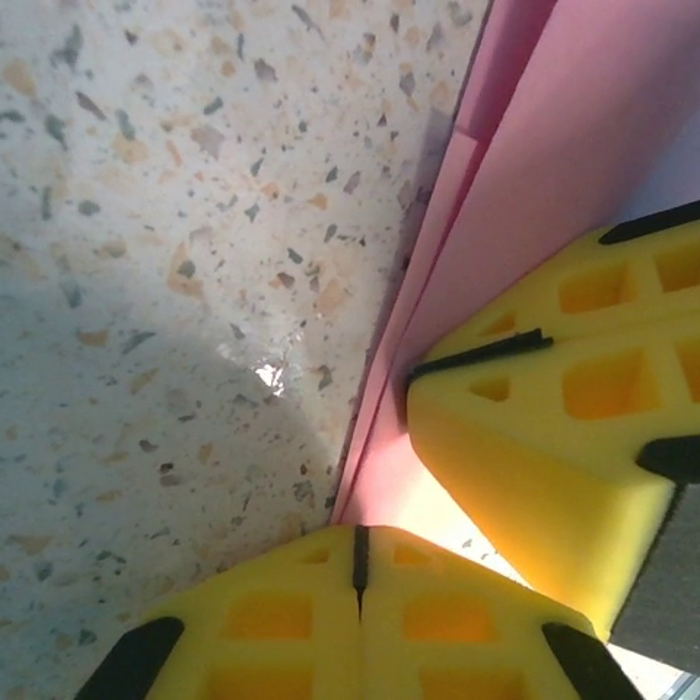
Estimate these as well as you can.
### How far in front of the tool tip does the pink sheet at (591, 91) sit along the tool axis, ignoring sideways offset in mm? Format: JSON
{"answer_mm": 37}

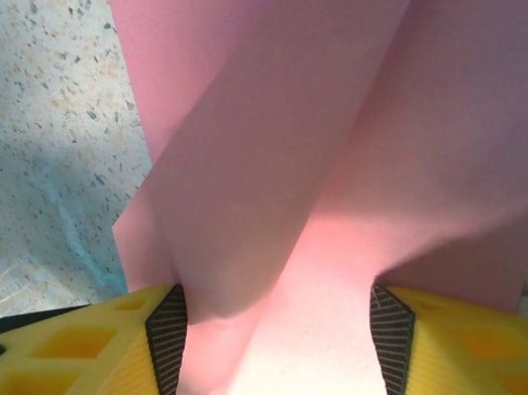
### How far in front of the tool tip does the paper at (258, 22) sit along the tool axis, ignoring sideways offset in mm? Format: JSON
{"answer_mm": 12}

